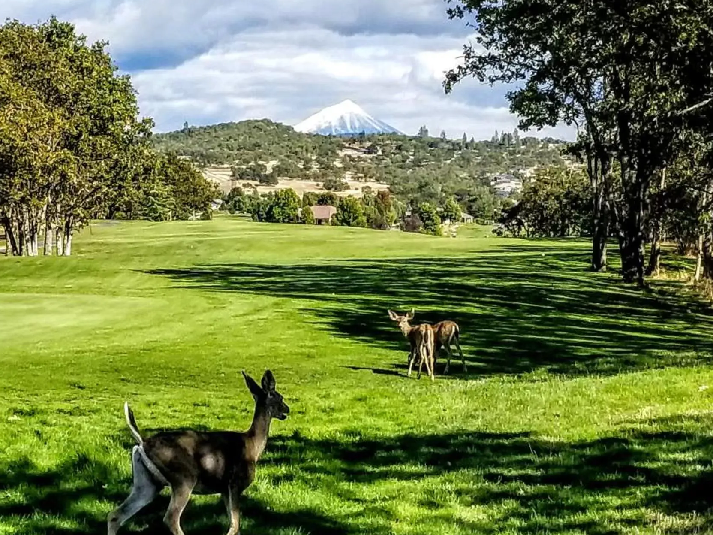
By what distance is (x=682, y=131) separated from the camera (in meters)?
37.9

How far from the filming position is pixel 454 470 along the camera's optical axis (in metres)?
15.8

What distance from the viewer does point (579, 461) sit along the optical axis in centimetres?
1557

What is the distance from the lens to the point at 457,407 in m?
19.3

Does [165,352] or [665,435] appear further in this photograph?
[165,352]

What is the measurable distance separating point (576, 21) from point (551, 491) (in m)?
27.6

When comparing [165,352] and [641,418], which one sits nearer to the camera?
[641,418]

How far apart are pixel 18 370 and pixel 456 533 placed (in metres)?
11.7

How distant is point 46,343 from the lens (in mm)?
24981

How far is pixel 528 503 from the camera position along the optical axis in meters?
14.3

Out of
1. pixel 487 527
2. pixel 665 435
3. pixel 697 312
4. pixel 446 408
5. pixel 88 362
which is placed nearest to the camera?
pixel 487 527

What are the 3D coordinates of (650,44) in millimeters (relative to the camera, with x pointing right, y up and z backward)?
(9885, 7477, -35202)

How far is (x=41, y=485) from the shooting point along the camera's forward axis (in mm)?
15327

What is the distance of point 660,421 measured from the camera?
1699cm

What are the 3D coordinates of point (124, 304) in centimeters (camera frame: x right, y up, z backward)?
(-745, -121, -3327)

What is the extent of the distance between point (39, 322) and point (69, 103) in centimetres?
5267

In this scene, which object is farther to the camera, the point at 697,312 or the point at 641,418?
the point at 697,312

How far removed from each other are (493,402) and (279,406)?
7019 mm

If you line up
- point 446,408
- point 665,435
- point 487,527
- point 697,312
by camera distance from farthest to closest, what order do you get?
1. point 697,312
2. point 446,408
3. point 665,435
4. point 487,527

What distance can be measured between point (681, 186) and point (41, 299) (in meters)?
31.8

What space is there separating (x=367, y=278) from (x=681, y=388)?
30852 millimetres

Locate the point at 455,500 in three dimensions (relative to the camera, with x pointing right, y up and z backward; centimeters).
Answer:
(141, -333, -1463)

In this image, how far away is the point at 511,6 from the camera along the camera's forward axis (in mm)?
39809
